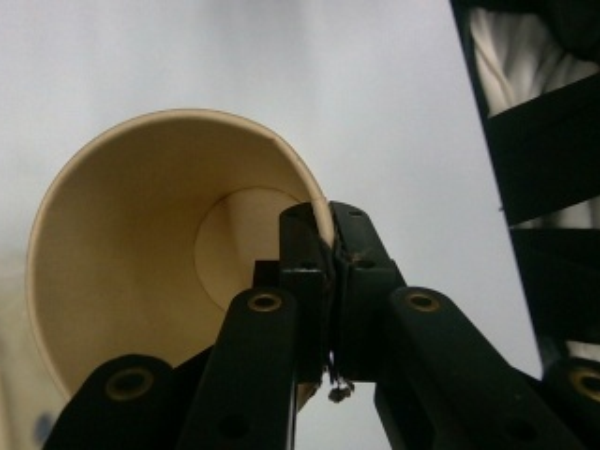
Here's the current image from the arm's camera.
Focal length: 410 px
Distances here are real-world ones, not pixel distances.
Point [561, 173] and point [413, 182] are 0.09 meters apart.
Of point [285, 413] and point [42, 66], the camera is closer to point [285, 413].
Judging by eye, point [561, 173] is 0.26 meters from the camera.
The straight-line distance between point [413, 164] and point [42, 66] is 0.29 meters.
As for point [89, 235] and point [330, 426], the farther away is point [330, 426].
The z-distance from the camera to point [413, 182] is 0.28 meters.
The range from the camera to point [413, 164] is 0.28 meters.
